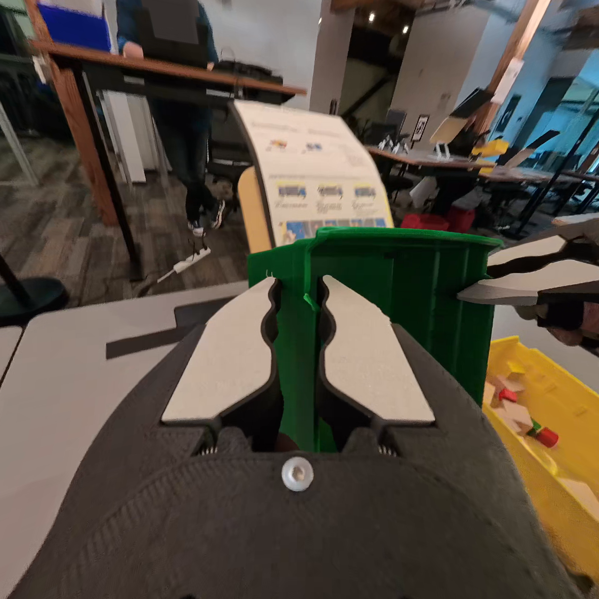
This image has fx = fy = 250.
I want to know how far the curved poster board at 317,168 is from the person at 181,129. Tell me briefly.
Straight line: 6.3 ft.
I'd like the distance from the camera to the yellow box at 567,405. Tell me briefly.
The yellow box at 567,405 sits about 1.4 ft away.
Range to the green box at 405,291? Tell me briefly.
Roughly 0.9 ft from the viewpoint.
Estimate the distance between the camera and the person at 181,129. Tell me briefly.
Depth: 6.2 ft.
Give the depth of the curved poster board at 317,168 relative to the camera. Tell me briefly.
About 1.7 ft.
